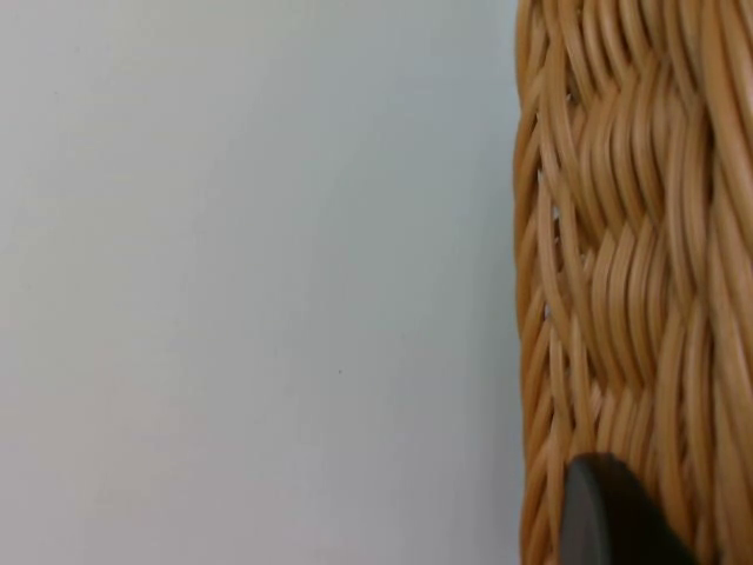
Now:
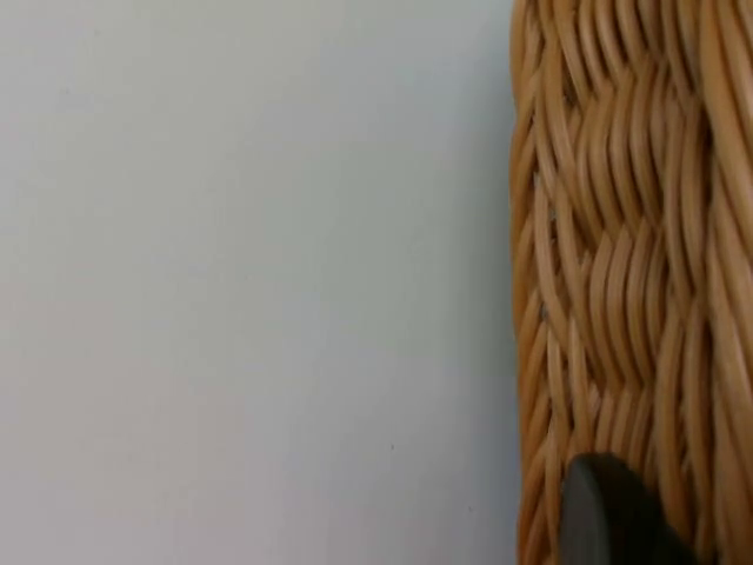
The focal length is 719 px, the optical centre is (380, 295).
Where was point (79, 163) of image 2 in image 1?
[63, 152]
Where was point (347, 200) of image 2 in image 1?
[288, 176]
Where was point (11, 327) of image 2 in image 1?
[15, 277]
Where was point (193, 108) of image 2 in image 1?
[153, 107]
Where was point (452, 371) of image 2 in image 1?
[390, 316]
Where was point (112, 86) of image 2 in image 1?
[86, 93]
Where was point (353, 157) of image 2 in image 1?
[292, 140]
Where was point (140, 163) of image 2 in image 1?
[111, 151]
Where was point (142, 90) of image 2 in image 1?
[111, 95]
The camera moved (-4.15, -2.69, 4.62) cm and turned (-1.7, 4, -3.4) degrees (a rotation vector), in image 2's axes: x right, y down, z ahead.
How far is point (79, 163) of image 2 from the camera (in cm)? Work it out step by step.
Same point in image 1: (63, 152)
Lens distortion: small
Corrected for the turn = (63, 152) rotated by (1.7, -4, 3.4) degrees = (9, 104)
Shift in x = 9 - 79 = -70 px
Pixels from centre = 9 - 380 = -371 px
Depth = (focal length * move right - pixels from centre * move ahead) / shift = (719 * (-4.15) - (-371) * 4.62) / (-70) = (-2983.85 - (-1714.02)) / (-70) = -1269.83 / (-70) = 18.1 cm
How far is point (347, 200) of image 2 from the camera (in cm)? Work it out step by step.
Same point in image 1: (288, 176)
Lens distortion: small
Corrected for the turn = (288, 176) rotated by (1.7, -4, 3.4) degrees = (244, 146)
Shift in x = 244 - 347 = -103 px
Pixels from centre = 244 - 380 = -136 px
Depth = (focal length * move right - pixels from centre * move ahead) / shift = (719 * (-4.15) - (-136) * 4.62) / (-103) = (-2983.85 - (-628.32)) / (-103) = -2355.53 / (-103) = 22.9 cm
